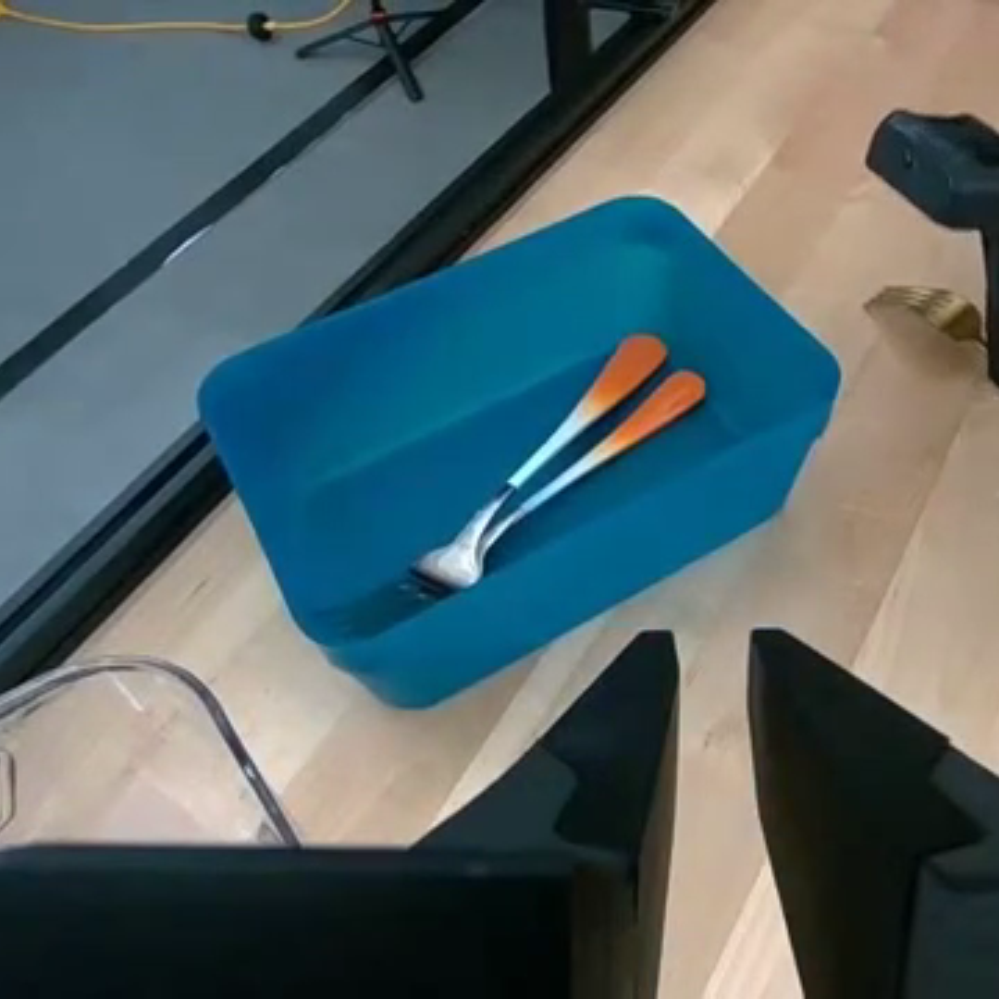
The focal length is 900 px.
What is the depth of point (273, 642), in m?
0.31
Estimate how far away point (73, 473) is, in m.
1.43
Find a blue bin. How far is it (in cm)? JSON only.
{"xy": [520, 456], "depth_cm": 35.8}
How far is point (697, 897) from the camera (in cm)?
26.0
